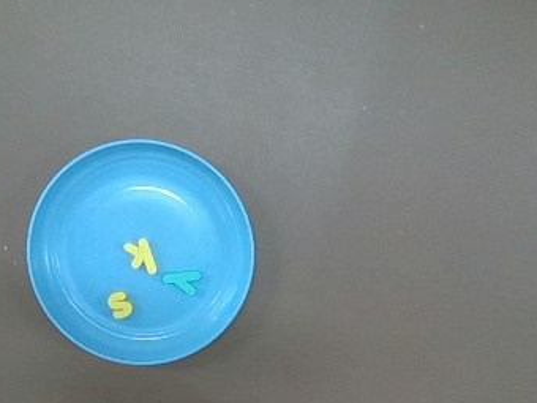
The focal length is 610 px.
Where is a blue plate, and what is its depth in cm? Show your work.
Location: (128, 192)
Edges: (60, 171), (221, 332)
Apparent size = sqrt((221 - 60)**2 + (332 - 171)**2) = 228 px
Physical size ~ 19.8 cm
Depth = focal length * physical size / apparent size = 610 * 19.8 / 228 = 53.0 cm
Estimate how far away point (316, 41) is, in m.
0.535
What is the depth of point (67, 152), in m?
0.544
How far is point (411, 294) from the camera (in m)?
0.575
